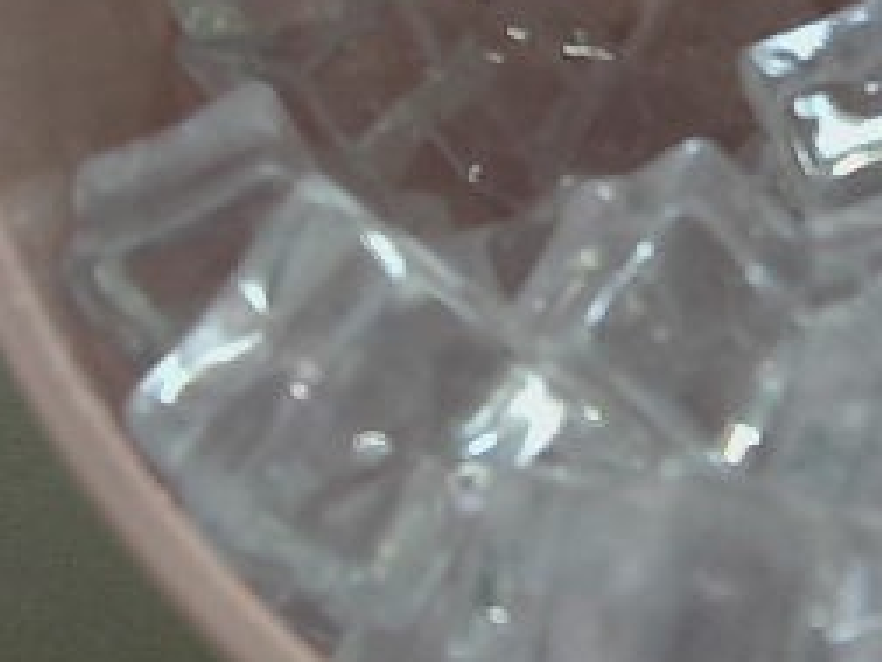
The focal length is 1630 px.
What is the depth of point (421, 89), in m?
0.212
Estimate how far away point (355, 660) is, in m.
0.126
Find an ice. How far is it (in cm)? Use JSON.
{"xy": [138, 243], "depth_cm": 14.9}
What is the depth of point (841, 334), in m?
0.153
